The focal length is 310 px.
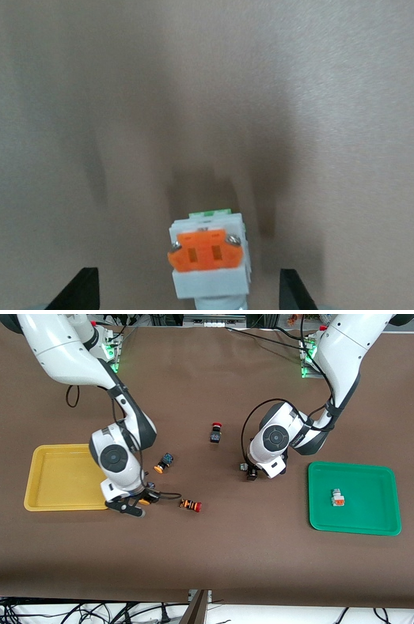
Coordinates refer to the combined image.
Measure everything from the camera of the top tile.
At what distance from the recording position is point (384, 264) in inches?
6.01

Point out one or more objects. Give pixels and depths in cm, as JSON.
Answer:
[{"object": "white-and-orange button", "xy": [209, 264], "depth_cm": 13.2}]

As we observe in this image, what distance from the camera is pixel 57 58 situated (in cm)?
16.2

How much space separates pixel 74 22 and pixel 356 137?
0.498 feet

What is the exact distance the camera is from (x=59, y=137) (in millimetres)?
170

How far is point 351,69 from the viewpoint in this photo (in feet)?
0.458

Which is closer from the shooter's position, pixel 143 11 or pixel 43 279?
pixel 143 11

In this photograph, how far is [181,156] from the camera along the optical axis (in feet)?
0.526

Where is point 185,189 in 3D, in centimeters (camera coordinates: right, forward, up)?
(-1.1, 16.3, -1.8)

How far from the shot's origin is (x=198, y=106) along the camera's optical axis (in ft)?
0.506

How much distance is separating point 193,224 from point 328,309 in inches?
3.49

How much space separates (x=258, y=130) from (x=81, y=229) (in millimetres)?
116

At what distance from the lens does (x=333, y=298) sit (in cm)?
16.0

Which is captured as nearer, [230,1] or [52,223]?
[230,1]

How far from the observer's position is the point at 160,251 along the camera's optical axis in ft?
0.567

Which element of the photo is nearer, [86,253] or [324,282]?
[324,282]

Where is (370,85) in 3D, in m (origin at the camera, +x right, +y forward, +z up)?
(0.075, 0.139, 0.032)

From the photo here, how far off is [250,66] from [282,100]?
0.022 metres
